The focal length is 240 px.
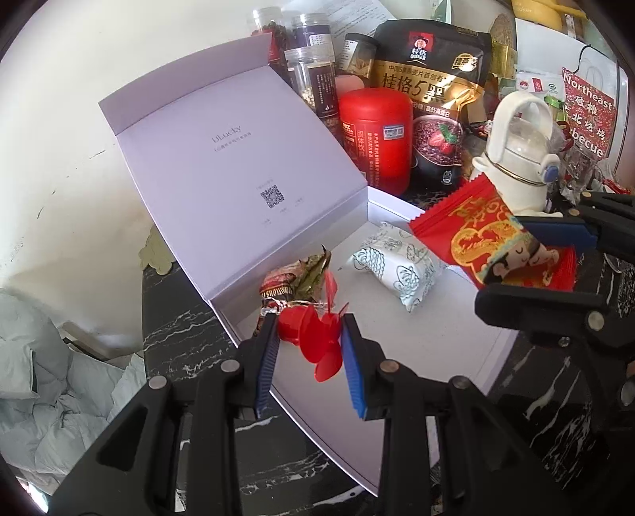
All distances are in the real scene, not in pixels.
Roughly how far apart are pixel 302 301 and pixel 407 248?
0.109 metres

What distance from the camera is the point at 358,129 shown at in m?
0.274

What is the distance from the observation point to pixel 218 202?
222 millimetres

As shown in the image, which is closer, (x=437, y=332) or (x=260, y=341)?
(x=260, y=341)

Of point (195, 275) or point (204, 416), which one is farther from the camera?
point (195, 275)

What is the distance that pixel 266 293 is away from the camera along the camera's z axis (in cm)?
21.2

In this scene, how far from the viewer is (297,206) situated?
247 millimetres

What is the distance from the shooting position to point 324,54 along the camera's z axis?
0.780 ft

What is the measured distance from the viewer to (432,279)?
0.213 meters

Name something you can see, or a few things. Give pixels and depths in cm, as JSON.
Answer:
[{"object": "small red plastic fan", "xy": [314, 337], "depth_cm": 9.6}, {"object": "puffy white wrapped pastry", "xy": [397, 270], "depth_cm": 21.0}, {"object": "red cylindrical tin", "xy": [375, 139], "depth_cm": 27.3}, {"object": "open box", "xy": [437, 357], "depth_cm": 18.8}, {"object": "black white-veined marble counter", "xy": [179, 341], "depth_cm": 24.7}, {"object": "crumpled brown-green wrapper", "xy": [294, 278], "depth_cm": 20.9}]

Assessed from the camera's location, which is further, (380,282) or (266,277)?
(380,282)

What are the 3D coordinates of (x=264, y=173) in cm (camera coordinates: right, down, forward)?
(-4.7, -8.3, 24.0)

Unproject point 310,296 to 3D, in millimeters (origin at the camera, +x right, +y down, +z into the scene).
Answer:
(0, 39, 226)

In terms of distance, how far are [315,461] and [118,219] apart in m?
0.510

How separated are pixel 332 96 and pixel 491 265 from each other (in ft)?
0.959

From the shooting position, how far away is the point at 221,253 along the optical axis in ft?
0.711

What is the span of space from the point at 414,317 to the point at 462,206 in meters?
0.155

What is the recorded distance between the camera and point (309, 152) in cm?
26.0
